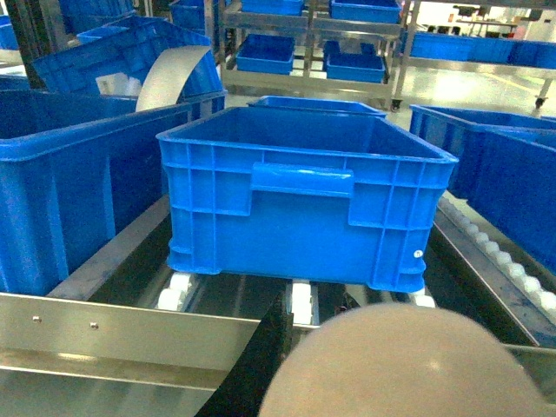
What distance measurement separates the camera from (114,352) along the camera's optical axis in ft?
1.129

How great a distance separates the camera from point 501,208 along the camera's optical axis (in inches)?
24.43

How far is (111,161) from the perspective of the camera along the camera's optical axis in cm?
42.4

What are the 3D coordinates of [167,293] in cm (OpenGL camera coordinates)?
(-12.9, -8.1, -38.4)

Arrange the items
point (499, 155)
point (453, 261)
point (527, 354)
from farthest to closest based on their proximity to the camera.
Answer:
point (499, 155)
point (453, 261)
point (527, 354)

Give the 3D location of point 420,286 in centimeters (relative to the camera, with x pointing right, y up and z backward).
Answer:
(15.5, -7.7, -40.3)

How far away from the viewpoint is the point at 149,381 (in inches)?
14.39

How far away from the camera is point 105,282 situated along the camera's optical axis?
1.176 ft

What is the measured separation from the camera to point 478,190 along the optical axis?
698mm

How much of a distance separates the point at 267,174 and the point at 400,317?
0.276 m

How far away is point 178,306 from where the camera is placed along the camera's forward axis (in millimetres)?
382

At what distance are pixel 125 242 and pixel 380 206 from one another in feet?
0.999

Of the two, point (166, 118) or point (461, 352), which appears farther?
point (166, 118)

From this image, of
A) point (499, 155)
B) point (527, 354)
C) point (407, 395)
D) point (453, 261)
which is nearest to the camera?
point (407, 395)

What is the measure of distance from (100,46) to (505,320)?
82.9 cm

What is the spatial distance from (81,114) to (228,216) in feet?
1.753

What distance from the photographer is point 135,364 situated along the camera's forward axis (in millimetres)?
356

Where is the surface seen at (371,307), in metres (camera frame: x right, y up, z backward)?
(0.021, -0.021, -0.085)

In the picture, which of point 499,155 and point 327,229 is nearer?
point 327,229

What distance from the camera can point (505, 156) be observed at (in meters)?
0.616

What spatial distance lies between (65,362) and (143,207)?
0.797ft

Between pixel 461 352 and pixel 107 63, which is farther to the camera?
pixel 107 63

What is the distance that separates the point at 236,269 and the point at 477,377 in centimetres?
35.9
